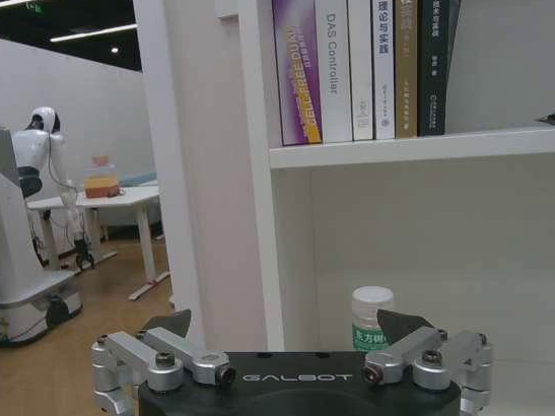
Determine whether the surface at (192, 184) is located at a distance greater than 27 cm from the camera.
Yep.
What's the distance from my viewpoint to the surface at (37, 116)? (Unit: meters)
It's about 2.590 m away.
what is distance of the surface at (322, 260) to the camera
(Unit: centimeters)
Around 63.4 cm.
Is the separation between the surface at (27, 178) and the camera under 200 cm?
Nope.
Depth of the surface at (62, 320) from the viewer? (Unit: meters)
Somewhere near 2.474 m.
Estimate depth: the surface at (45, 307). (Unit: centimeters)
Around 234.4 cm.
